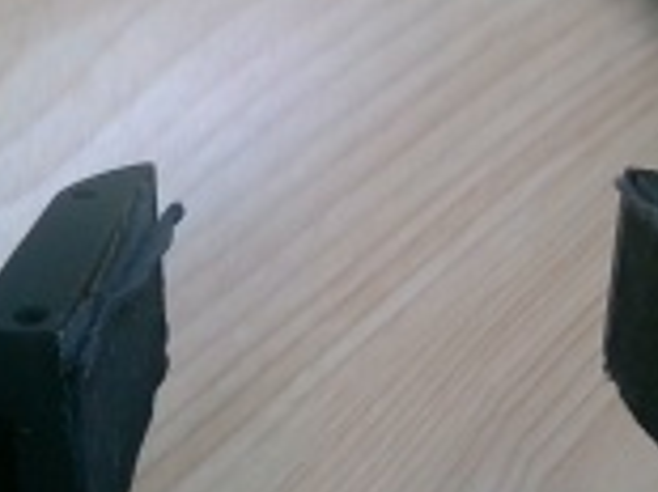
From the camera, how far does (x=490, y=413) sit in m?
0.17

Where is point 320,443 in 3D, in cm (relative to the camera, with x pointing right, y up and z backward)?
(-0.2, -3.4, -16.0)

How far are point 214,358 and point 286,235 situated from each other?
1.09 inches

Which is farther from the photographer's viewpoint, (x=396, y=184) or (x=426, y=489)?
(x=396, y=184)

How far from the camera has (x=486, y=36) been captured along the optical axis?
0.21 m

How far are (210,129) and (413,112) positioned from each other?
0.04 meters

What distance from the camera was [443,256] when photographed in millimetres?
183

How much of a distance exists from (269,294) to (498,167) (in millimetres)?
61

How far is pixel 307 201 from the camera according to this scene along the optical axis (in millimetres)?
176

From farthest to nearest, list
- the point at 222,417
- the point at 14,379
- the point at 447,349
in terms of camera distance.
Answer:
1. the point at 447,349
2. the point at 222,417
3. the point at 14,379

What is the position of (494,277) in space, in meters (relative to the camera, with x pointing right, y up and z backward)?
(0.033, -0.006, -0.186)

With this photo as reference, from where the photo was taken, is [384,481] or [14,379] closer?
[14,379]

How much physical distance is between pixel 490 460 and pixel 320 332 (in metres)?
0.04

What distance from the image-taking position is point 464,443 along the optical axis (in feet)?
0.56

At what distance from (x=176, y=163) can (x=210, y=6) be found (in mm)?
36

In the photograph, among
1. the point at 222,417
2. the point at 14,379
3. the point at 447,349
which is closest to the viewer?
the point at 14,379

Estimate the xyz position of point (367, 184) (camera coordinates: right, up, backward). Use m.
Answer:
(0.007, 0.012, -0.182)

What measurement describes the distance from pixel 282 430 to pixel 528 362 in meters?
0.05

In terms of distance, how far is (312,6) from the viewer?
0.631 feet

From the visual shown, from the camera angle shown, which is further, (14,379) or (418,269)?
(418,269)

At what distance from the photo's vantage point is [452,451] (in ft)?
0.55

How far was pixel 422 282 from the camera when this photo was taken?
0.18 metres

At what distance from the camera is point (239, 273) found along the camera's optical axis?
165mm
